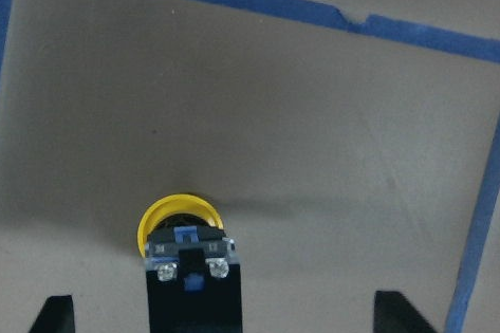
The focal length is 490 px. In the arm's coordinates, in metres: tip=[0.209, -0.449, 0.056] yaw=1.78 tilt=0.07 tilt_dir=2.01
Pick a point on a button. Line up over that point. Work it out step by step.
Button: at (190, 296)
Going straight down, the gripper lands at: (220, 303)
Error right in the picture ≈ -0.010 m
Error up in the picture ≈ 0.005 m
Picture right, in the arm's axes = (cos(yaw), sin(yaw)) = (cos(1.78), sin(1.78)) = (-0.208, 0.978)
Picture up, in the arm's axes = (-sin(yaw), cos(yaw)) = (-0.978, -0.208)
Move = error right * picture right + error up * picture up = -0.010 * (-0.208, 0.978) + 0.005 * (-0.978, -0.208) = (-0.003, -0.011) m
Goal = tip + move = (0.209, -0.449) + (-0.003, -0.011) = (0.206, -0.460) m
Length of the move = sqrt((-0.003)^2 + (-0.011)^2) = 0.011 m
Lined up to begin with (within 0.02 m)? 0.011 < 0.02, so yes
